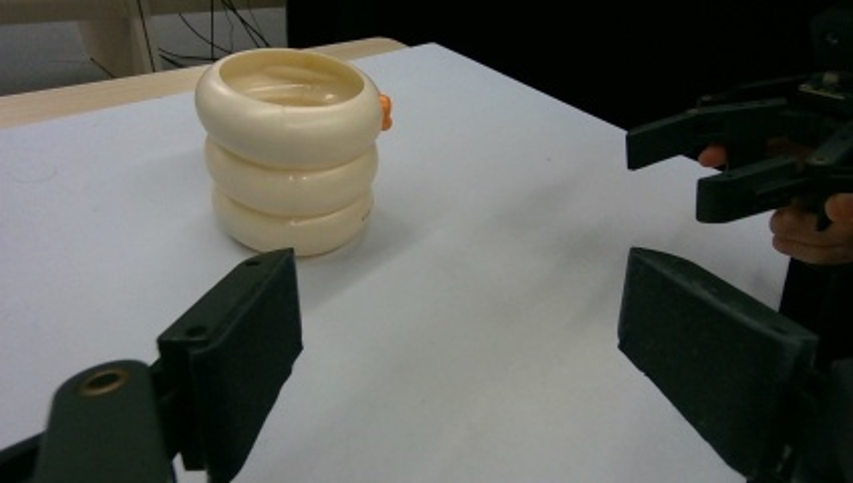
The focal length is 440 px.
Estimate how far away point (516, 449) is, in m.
0.21
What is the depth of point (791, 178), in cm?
19.8
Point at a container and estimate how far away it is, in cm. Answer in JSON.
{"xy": [288, 149], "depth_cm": 21.9}
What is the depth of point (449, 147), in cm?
42.8
